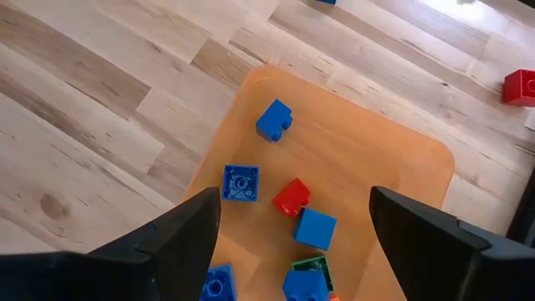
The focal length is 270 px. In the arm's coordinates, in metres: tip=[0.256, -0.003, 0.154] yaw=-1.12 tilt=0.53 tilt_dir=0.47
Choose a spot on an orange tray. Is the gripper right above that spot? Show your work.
Orange tray: at (401, 159)
Spot straight below the gripper: (286, 198)
Offset right in the image ≈ 0.125 m
Offset up in the image ≈ 0.042 m
Image right, in the arm's axes = (cos(yaw), sin(yaw)) = (cos(-1.12), sin(-1.12)) = (0.436, -0.900)
Image up, in the arm's axes = (-sin(yaw), cos(yaw)) = (0.900, 0.436)
Move = offset right × image right + offset up × image up = 0.125 × (0.436, -0.900) + 0.042 × (0.900, 0.436) = (0.092, -0.094) m
Target = tip + move = (0.256, -0.003) + (0.092, -0.094) = (0.348, -0.097) m
Length of the move = √(0.092² + (-0.094)²) = 0.132 m
Lined up (within 0.02 m)? 0.132 ≥ 0.02, so no
